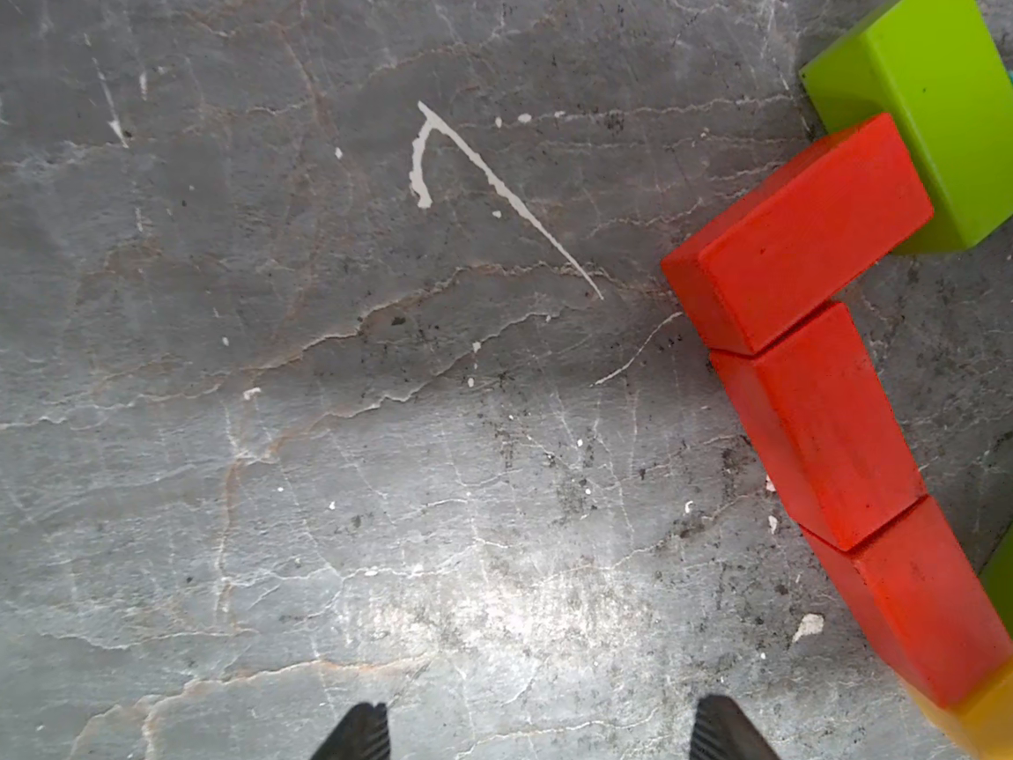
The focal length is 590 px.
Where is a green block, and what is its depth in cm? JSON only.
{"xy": [915, 64], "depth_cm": 14.6}
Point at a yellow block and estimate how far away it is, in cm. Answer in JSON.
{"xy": [1009, 718], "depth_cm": 17.7}
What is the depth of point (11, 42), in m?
0.14
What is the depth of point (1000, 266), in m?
0.19
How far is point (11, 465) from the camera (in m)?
0.16
